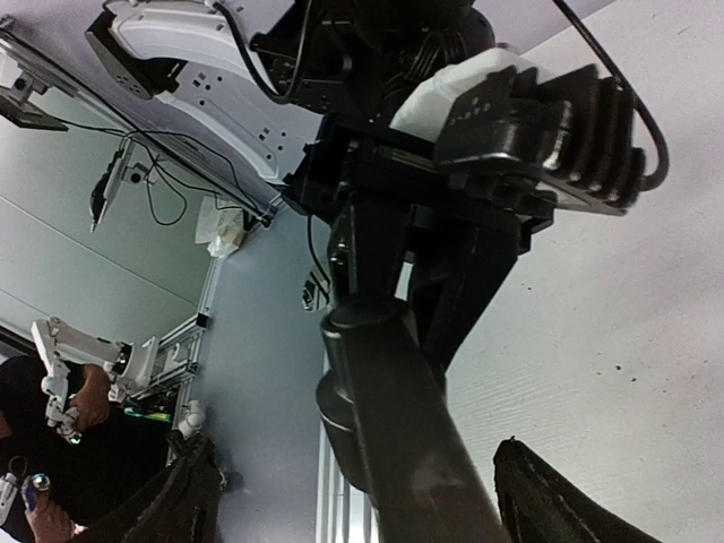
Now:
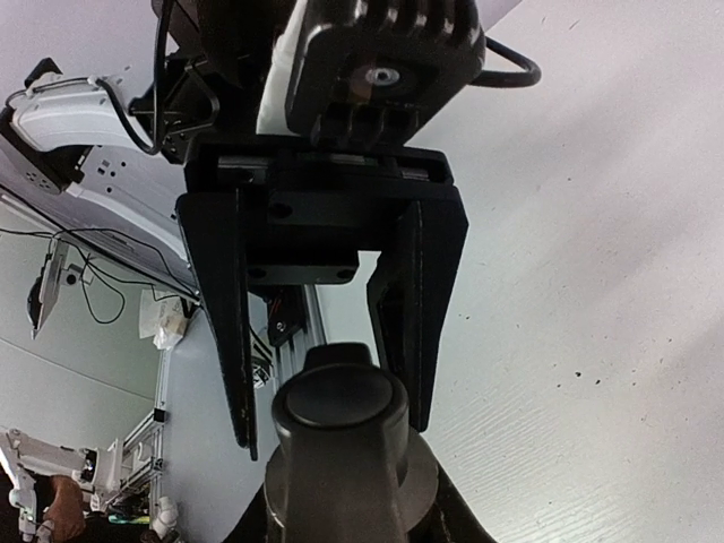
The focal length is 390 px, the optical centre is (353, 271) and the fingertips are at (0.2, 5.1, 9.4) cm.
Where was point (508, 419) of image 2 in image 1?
[546, 392]
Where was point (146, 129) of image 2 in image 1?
[266, 68]
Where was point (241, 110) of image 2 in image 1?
[369, 66]
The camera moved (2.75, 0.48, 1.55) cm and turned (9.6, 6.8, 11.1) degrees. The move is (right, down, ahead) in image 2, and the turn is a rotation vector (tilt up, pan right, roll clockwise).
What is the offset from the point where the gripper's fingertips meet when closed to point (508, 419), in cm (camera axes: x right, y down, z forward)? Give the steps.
Match in image 1: (546, 392)
Lens distortion: too large to triangulate
Depth ≈ 27.4 cm
Right of the camera ≈ 12.1 cm
Down from the camera ≈ 11.5 cm
From the fingertips = (right, down, depth) - fingertips = (12.1, 11.5, 27.4) - (0.2, 5.1, 9.4) = (11.9, 6.4, 18.0) cm
Between the fingers? no
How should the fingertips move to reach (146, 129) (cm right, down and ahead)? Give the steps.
Match in image 1: (266, 68)
Lens distortion: too large to triangulate
Depth ≈ 21.4 cm
Right of the camera ≈ -13.2 cm
Down from the camera ≈ -9.1 cm
From the fingertips = (right, down, depth) - fingertips = (-13.2, -9.1, 21.4) - (0.2, 5.1, 9.4) = (-13.4, -14.2, 12.0) cm
Between the fingers? no
